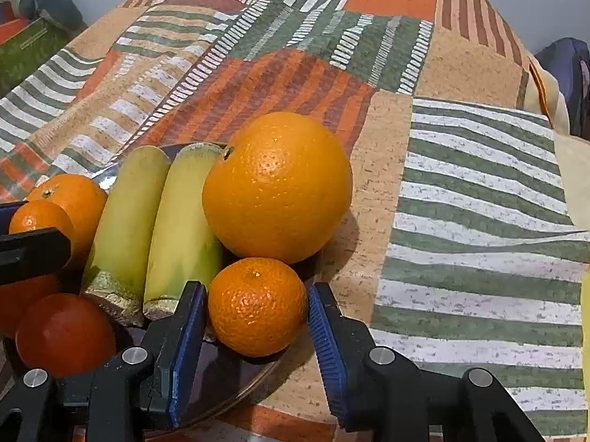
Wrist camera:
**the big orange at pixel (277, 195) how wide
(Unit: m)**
0.05 metres

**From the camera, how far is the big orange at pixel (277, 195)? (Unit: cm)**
12 centimetres

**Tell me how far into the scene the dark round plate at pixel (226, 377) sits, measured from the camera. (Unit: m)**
0.12 metres

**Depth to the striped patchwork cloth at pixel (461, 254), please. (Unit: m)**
0.14 metres

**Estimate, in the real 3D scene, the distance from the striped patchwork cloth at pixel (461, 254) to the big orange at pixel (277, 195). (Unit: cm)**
10 centimetres

